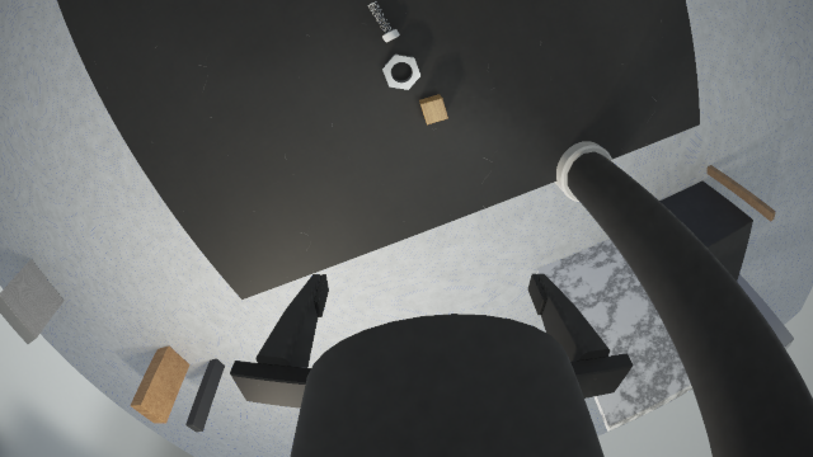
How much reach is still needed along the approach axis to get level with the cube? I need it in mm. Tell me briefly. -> Around 298 mm forward.
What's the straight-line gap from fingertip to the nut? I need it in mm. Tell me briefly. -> approx 313 mm
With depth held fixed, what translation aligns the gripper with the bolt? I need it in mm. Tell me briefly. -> Correction is 36 mm to the left and 110 mm up.
